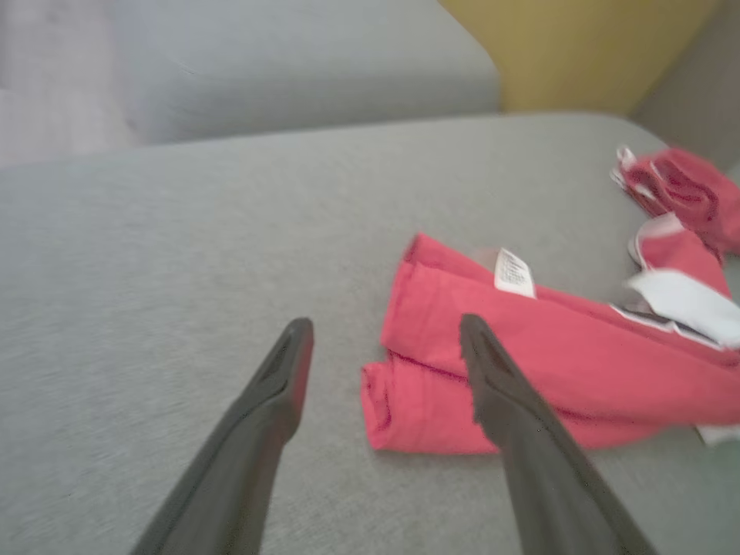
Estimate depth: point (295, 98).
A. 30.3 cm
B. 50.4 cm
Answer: B
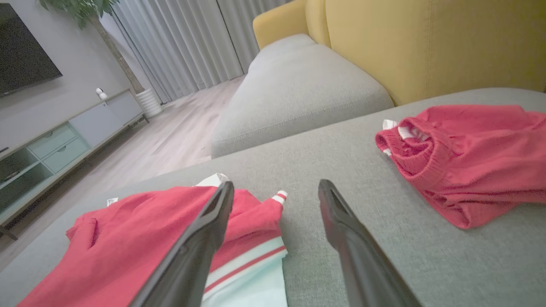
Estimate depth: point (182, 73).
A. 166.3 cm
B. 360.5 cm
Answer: B
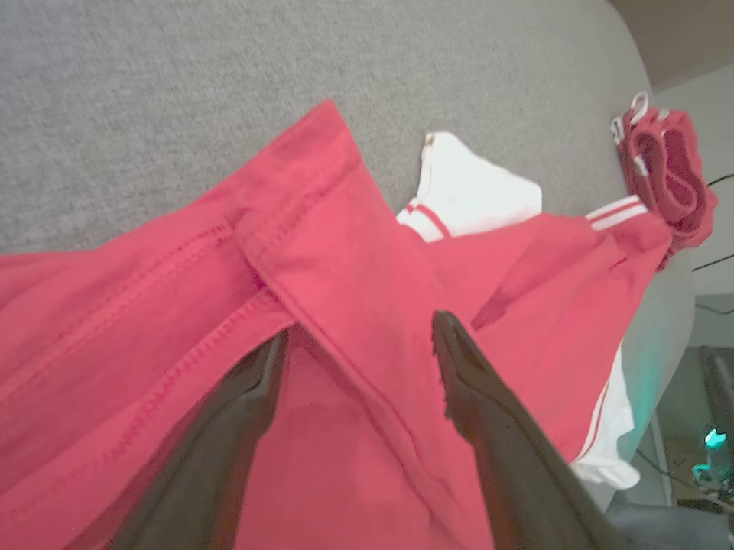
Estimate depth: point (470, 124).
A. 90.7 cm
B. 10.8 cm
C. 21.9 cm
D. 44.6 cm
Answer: C
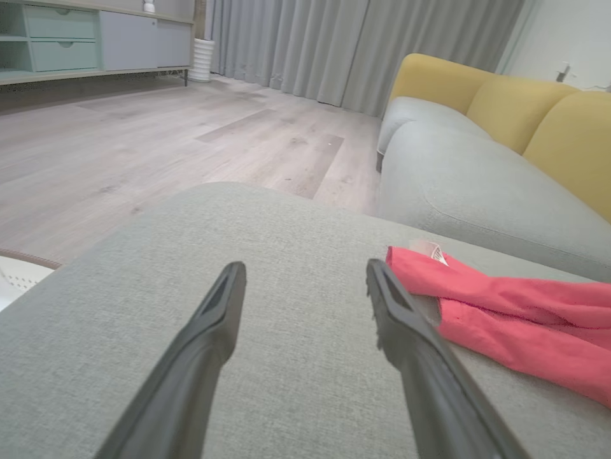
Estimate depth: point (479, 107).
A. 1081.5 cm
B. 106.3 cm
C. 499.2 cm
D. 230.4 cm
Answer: D
